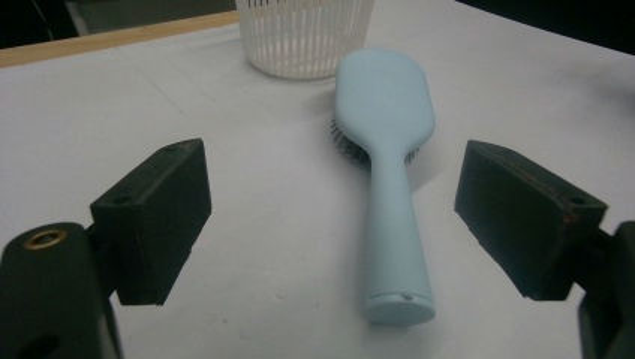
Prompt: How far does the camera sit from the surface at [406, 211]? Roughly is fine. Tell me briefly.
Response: 7 inches.

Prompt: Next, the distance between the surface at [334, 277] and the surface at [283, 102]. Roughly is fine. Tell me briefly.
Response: It's about 7 inches.

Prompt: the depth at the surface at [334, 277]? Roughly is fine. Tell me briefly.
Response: The depth is 7 inches.

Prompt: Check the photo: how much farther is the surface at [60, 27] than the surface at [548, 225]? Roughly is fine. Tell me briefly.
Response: Close to 46 inches.

